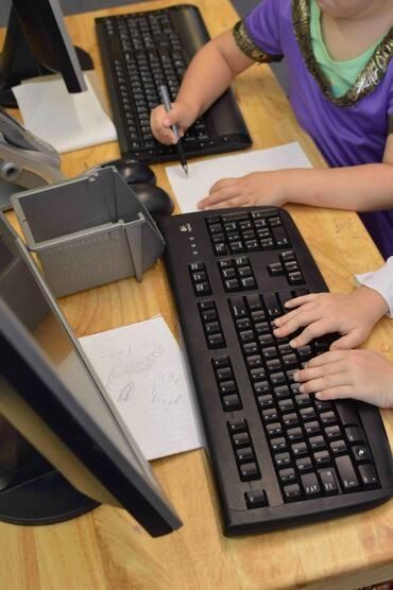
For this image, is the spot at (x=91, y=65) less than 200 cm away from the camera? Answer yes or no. Yes
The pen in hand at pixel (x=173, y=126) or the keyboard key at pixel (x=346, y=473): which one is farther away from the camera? The pen in hand
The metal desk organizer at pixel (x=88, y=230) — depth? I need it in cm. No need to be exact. About 96 cm
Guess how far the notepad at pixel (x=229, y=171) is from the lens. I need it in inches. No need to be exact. About 45 in
